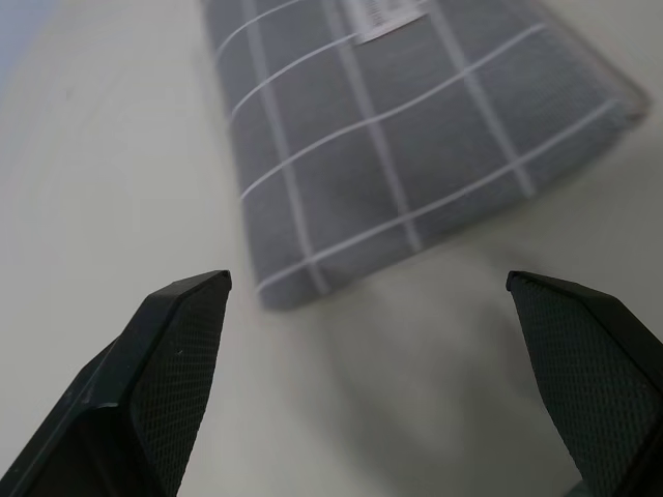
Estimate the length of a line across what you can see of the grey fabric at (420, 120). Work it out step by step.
Actual size ≈ 13.0 cm
Endpoints: (236, 156), (613, 83)
Apparent size = sqrt((613 - 236)^2 + (156 - 83)^2) = 384 px
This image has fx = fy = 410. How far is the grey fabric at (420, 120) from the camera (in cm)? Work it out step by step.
Depth = focal length * actual size / apparent size = 410 * 13.0 / 384 = 13.9 cm
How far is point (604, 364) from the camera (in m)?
0.066
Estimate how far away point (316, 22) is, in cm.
16.5
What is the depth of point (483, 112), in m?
0.119
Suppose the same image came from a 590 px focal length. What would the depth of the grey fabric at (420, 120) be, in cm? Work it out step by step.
Depth = focal length * actual size / apparent size = 590 * 13.0 / 384 = 20.0 cm
